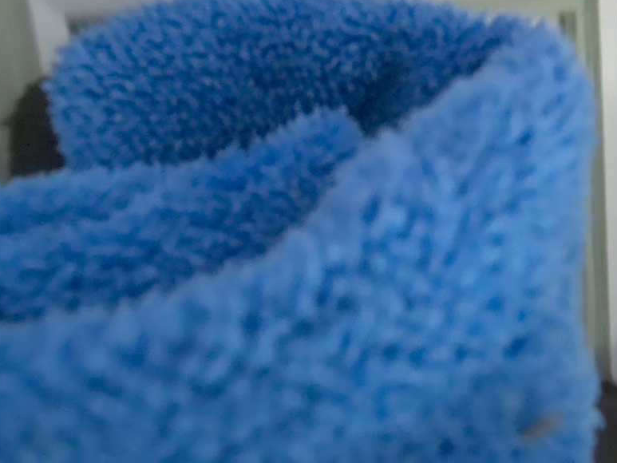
<question>Along the viewing direction, how far away is the surface at column 164, row 47? (in millimeters) Reply in plain English.</question>
<answer>That's 76 mm.</answer>
<question>From the camera's point of view, which is nearer: the surface at column 615, row 180 or the surface at column 36, row 35? Reply in plain English.</question>
<answer>That would be the surface at column 36, row 35.</answer>
<question>Give me the range from the camera to the surface at column 200, row 86. (in millimeters) Reply in plain English.</question>
<answer>Its depth is about 76 mm.</answer>
<question>How far into the scene is the surface at column 52, row 133, counting from the camera? (in millimeters) Reply in plain English.</question>
<answer>About 80 mm from the camera.</answer>
